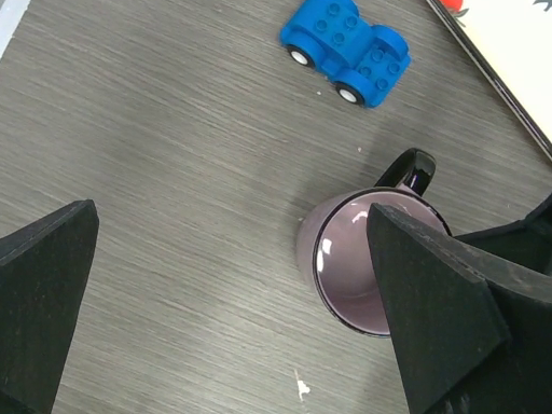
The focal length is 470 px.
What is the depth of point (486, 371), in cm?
8.0
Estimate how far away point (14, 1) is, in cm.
37.6
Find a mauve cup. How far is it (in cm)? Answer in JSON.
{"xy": [342, 290], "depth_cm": 28.8}
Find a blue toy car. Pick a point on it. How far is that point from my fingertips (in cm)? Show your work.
Where the fingertips would meet: pixel (229, 215), depth ≈ 14.9 cm
Blue toy car: pixel (355, 51), depth ≈ 34.7 cm
Forward = object depth - fingertip depth = 34.7 - 14.9 = 19.8 cm
Right of the fingertips ≈ 9.0 cm
Down from the fingertips ≈ -9.8 cm
Straight-line distance = √(forward² + right² + down²) = √(19.8² + 9.0² + (-9.8)²) = 23.9 cm
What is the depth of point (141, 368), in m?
0.349
